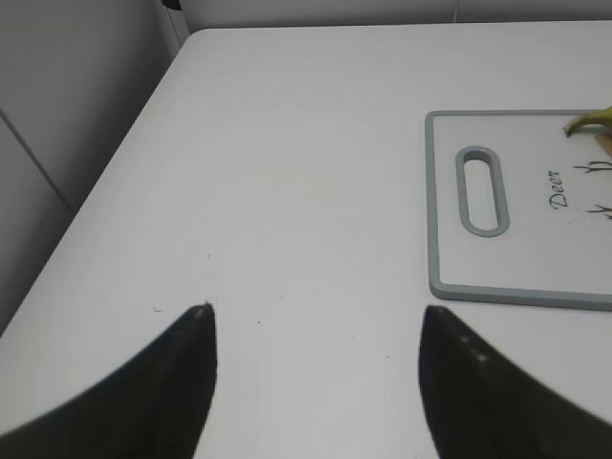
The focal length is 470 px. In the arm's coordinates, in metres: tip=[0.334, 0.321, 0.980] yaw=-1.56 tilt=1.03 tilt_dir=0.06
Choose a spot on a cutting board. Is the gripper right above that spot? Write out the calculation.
Cutting board: at (450, 277)
Going straight down, the gripper lands: below the picture
Offset right in the picture: about 0.095 m
Offset up in the picture: about 0.152 m
Picture right, in the arm's axes = (cos(yaw), sin(yaw)) = (cos(-1.56), sin(-1.56)) = (0.011, -1.000)
Picture up, in the arm's axes = (-sin(yaw), cos(yaw)) = (1.000, 0.011)
Move = offset right * picture right + offset up * picture up = 0.095 * (0.011, -1.000) + 0.152 * (1.000, 0.011) = (0.153, -0.093) m
Target = tip + move = (0.334, 0.321) + (0.153, -0.093) = (0.487, 0.228) m
Distance to move = sqrt(0.153^2 + (-0.093)^2) = 0.179 m
Lined up (within 0.02 m)? 0.179 >= 0.02, so no
